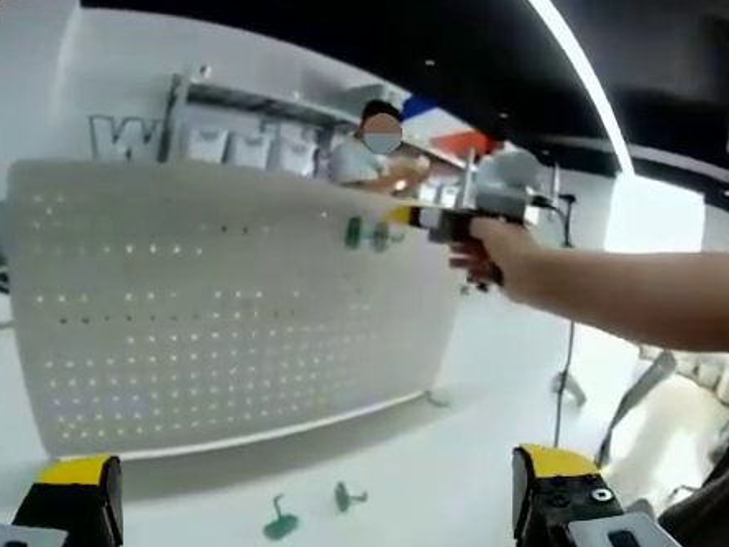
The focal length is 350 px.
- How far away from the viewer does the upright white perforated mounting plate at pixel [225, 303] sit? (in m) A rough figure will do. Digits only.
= 0.38
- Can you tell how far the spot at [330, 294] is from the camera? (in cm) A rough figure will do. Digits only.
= 48
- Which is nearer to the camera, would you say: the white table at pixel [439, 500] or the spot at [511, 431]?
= white table at pixel [439, 500]
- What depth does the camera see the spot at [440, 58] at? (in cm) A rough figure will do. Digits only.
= 293
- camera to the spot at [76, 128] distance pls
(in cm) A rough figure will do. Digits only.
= 173
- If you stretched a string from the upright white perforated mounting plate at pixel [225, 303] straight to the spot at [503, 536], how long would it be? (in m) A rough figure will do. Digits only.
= 0.47
